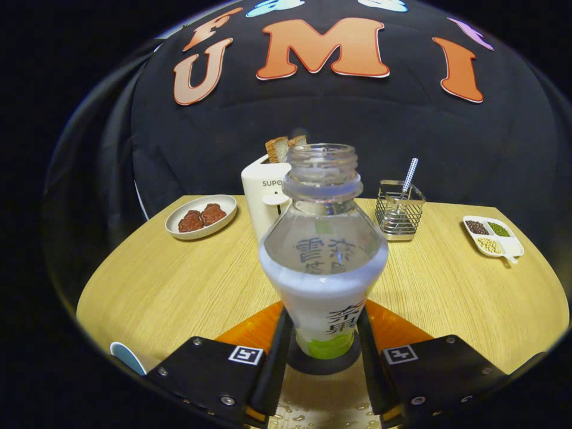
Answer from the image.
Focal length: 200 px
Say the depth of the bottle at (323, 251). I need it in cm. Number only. 7.3
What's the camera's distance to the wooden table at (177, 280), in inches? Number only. 11.8
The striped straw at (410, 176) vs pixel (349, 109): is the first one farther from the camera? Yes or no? no
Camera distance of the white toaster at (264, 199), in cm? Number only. 25.6
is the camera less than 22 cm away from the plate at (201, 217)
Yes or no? no
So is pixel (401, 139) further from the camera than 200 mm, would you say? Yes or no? yes
